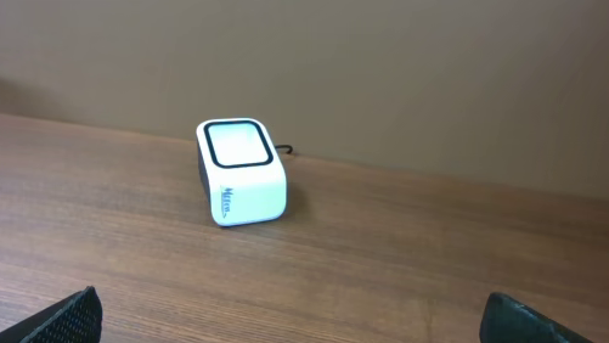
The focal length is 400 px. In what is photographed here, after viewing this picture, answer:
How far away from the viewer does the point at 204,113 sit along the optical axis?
646 millimetres

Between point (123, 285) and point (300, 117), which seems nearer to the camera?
point (123, 285)

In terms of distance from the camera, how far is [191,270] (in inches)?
14.93

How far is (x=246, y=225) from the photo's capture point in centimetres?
45.7

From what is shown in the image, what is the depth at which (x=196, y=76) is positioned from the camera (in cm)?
62.0

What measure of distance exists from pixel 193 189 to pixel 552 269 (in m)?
0.433

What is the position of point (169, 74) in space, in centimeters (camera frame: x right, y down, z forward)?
(-21.8, -15.6, 62.6)

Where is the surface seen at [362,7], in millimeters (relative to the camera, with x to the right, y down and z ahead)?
(80, -224, 539)

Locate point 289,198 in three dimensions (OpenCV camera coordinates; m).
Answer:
(-0.020, 0.036, 0.520)

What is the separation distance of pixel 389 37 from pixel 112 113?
0.479 meters

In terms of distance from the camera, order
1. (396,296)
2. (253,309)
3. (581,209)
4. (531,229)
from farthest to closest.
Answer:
(581,209)
(531,229)
(396,296)
(253,309)

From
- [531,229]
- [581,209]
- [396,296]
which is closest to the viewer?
[396,296]

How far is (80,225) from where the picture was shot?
0.426 metres

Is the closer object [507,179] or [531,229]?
[531,229]

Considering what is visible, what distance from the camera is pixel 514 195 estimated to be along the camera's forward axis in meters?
0.586

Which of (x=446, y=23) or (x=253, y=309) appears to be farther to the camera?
(x=446, y=23)

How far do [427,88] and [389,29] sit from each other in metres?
0.100

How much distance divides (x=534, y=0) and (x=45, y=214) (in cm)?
64.8

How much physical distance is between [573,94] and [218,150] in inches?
19.02

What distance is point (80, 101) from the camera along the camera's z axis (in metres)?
0.674

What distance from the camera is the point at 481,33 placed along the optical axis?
529 mm

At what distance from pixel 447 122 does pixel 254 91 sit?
0.972 ft

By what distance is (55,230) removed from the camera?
0.413 meters
